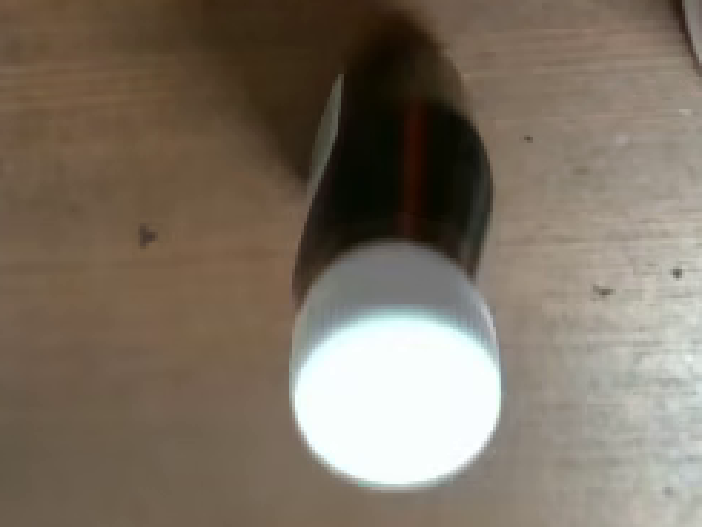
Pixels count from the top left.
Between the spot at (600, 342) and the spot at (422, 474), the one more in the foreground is the spot at (422, 474).
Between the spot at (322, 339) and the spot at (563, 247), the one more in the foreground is the spot at (322, 339).
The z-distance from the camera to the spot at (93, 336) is 0.255 metres.
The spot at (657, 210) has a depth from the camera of 0.234 metres.
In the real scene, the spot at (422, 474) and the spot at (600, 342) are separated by 0.132 metres, point to point.
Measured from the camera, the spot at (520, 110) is 0.223 metres away.
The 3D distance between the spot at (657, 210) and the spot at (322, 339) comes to 0.136 metres.
